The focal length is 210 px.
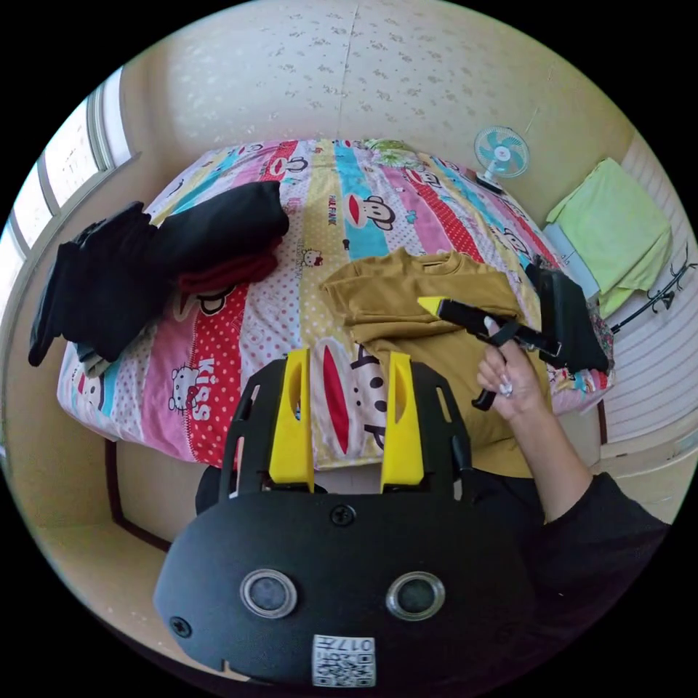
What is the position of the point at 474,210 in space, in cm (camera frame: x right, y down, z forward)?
(52.9, -63.2, 66.7)

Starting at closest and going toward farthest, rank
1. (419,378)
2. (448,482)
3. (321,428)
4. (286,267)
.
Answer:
(448,482), (419,378), (321,428), (286,267)

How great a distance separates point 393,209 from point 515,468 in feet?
2.639

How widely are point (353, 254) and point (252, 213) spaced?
24.0 cm

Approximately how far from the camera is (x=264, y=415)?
0.262ft

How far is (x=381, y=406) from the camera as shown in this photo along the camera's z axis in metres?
0.313

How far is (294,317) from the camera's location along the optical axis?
1.186ft

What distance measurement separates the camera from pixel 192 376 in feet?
0.961

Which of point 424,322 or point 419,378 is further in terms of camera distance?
point 424,322

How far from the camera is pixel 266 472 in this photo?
62mm

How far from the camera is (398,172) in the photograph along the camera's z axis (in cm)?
72.3

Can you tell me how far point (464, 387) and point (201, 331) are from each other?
1.658ft

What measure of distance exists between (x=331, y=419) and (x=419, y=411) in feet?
0.769

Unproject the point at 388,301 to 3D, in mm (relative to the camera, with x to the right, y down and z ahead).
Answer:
(69, -105, 382)

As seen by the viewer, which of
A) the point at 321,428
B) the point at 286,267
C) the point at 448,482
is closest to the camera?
the point at 448,482

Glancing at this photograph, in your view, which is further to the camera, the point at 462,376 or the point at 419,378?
the point at 462,376

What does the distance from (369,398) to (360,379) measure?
1.30 inches

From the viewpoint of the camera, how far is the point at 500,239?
608 millimetres

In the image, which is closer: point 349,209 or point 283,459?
point 283,459

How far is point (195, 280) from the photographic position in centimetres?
30.5

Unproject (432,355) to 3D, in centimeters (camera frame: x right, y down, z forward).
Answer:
(14.7, -0.1, 36.5)

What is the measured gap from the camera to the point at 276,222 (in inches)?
12.60

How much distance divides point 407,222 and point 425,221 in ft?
0.249
